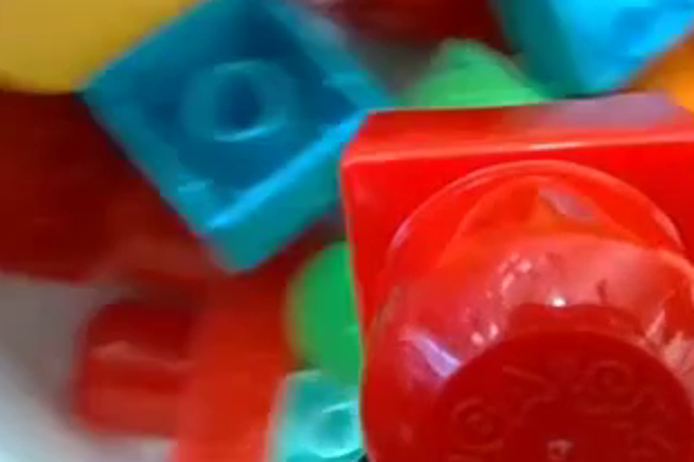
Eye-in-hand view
Wiping the photo from its left edge toward its right edge, which gets reached sooner, the yellow block at (x=73, y=5) or the green block at (x=472, y=80)?
Answer: the yellow block
Someone faces the lens and wants the yellow block at (x=73, y=5). Starting from the green block at (x=472, y=80), which way should they reach, their left or right?
Answer: right
Would the blue block at (x=233, y=102) be cut away before the middle if you cropped the photo bit by bit from its right side?
Answer: no
